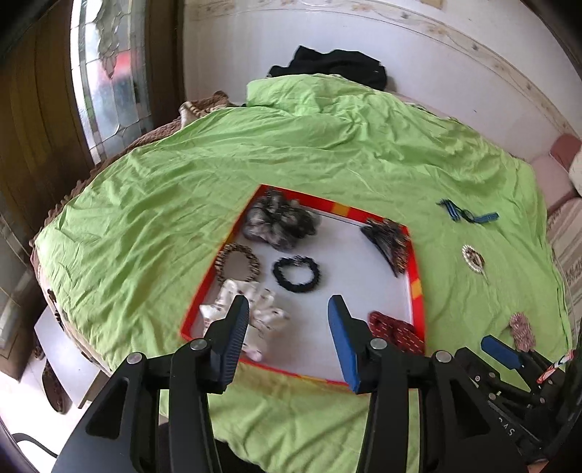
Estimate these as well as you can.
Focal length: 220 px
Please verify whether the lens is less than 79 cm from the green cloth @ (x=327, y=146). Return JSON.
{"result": true}

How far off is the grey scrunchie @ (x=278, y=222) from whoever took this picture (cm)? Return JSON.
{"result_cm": 28.9}

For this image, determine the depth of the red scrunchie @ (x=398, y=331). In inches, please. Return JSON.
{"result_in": 8.4}

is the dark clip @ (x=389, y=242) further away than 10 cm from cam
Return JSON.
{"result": true}

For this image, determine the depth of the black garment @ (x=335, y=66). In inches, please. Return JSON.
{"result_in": 22.4}

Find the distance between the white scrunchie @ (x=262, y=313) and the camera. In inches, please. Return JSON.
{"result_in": 8.5}

